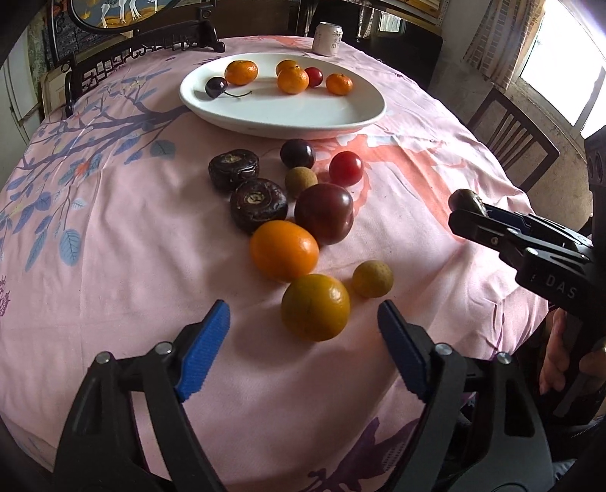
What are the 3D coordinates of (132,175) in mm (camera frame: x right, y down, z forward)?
(-155, -59, 164)

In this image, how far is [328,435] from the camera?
0.301ft

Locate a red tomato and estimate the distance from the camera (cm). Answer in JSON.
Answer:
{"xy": [345, 168], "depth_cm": 17.7}

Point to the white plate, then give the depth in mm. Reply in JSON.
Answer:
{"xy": [303, 114], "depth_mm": 237}

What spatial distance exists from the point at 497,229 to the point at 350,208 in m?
0.099

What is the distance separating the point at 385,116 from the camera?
278mm

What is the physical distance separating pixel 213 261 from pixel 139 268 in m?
0.055

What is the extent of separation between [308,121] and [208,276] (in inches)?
7.47

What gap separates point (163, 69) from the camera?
304mm

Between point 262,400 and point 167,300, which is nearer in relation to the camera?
point 262,400

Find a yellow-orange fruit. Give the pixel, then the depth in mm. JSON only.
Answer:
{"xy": [315, 307], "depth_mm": 106}

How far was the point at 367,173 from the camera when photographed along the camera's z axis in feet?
0.683

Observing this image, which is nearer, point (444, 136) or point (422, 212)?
point (422, 212)

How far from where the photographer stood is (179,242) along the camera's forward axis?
0.143 meters

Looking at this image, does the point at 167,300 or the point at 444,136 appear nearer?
the point at 167,300

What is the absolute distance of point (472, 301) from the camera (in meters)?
0.145

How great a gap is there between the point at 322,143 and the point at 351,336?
0.179m

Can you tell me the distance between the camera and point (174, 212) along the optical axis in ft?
0.507

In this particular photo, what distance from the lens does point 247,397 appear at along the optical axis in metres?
0.099

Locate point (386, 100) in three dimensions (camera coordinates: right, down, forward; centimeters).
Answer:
(13.8, -23.1, 31.6)

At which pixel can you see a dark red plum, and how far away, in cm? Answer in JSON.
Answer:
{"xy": [324, 212], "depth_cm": 13.6}
